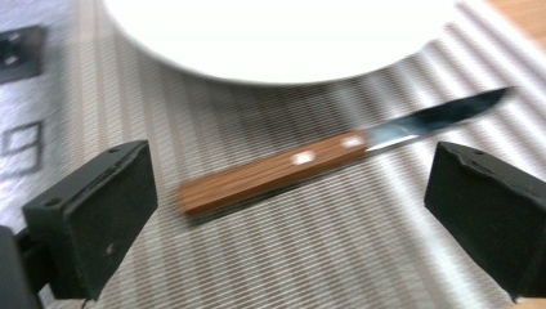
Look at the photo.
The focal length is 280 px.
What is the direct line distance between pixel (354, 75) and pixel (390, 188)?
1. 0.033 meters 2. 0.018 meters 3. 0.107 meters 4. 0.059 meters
4
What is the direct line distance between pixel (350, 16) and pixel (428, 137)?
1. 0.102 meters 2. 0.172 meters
1
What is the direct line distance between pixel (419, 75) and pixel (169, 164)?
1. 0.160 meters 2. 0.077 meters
1
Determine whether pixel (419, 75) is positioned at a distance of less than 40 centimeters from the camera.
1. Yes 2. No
1
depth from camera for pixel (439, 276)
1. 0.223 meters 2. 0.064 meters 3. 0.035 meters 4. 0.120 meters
4
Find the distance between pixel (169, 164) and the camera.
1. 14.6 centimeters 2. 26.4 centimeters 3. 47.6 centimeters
1
